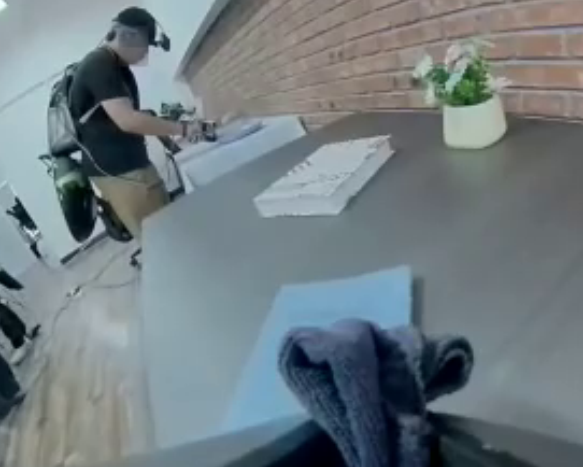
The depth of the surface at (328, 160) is 24.5 inches.
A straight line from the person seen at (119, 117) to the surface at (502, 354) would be 63.8 inches long.
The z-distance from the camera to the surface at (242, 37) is 69.3 inches.
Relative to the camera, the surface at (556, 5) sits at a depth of 15.1 inches.
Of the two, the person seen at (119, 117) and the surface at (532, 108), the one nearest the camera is the surface at (532, 108).
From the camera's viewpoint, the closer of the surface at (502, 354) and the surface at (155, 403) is the surface at (502, 354).
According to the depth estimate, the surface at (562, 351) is 6.6 inches from the camera.
